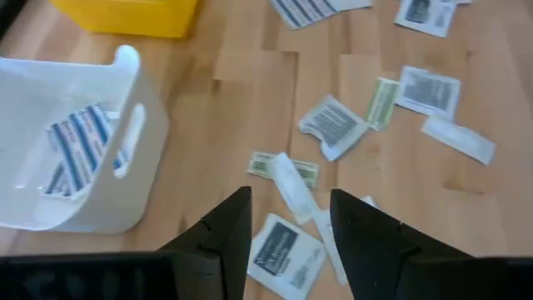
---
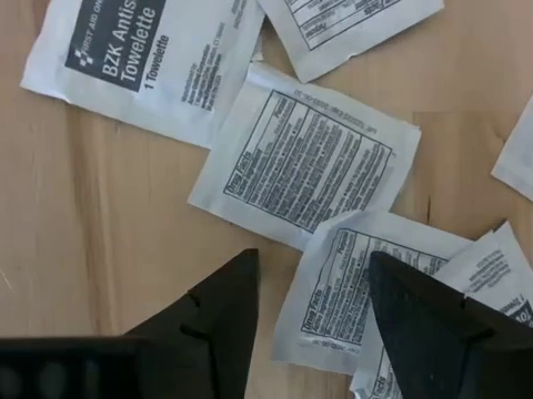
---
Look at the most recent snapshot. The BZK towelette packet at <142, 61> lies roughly 8 centimeters from the fingertips.
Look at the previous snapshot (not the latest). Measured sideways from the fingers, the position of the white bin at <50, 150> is 22 centimeters left.
